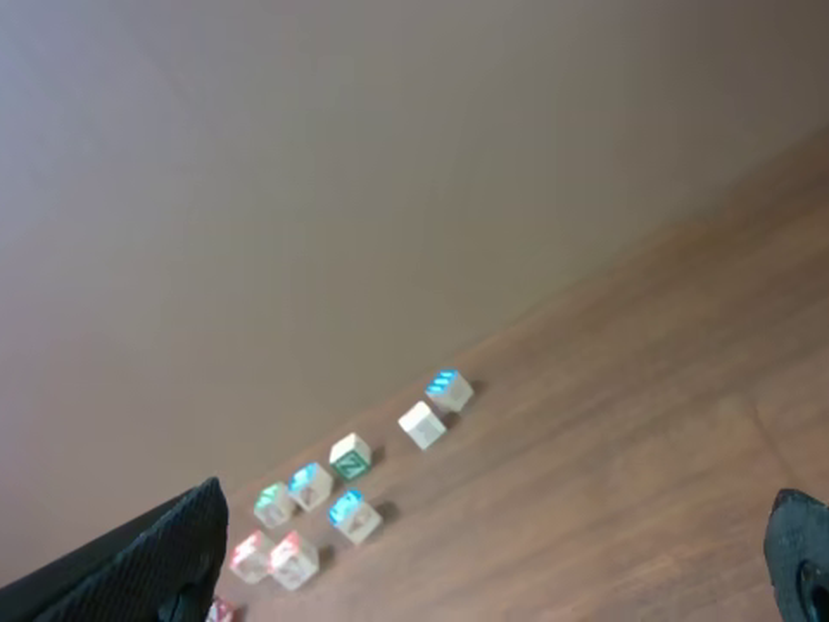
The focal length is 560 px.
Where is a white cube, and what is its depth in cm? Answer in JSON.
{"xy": [292, 564], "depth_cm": 46.7}
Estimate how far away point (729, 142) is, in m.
0.59
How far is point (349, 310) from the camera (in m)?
0.64
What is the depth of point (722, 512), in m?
0.30
